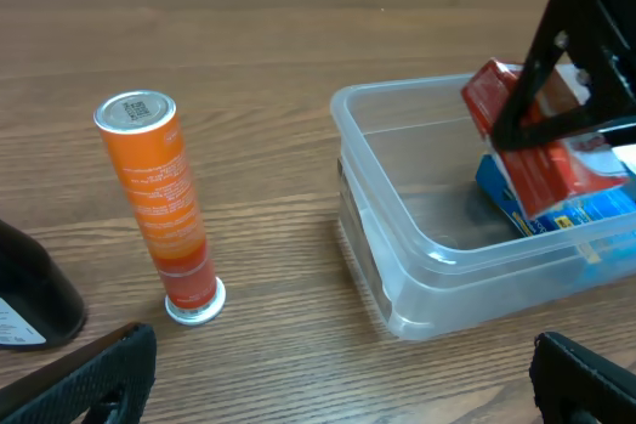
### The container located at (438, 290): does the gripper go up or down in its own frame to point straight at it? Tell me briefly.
It's down in the gripper's frame.

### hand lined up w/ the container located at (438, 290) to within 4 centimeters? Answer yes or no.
No.

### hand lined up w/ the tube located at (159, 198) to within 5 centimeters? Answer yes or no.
No.

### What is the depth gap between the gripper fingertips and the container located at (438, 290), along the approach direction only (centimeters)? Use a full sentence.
The container located at (438, 290) lies ahead of the gripper tips, along the gripper axis, by 7.9 centimeters.

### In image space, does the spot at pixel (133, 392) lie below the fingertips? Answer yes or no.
Yes.

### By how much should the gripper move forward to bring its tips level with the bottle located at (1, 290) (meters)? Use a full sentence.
To be level with the bottle located at (1, 290), the gripper must still advance 0.065 meters.

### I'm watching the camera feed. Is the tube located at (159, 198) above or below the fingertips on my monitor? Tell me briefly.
In the photo, the tube located at (159, 198) is above the fingertips.

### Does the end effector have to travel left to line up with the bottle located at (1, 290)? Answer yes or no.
Yes.

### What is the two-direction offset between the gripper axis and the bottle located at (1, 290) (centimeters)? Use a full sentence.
The gripper should go 14.8 centimeters to the left and 3.5 centimeters down.

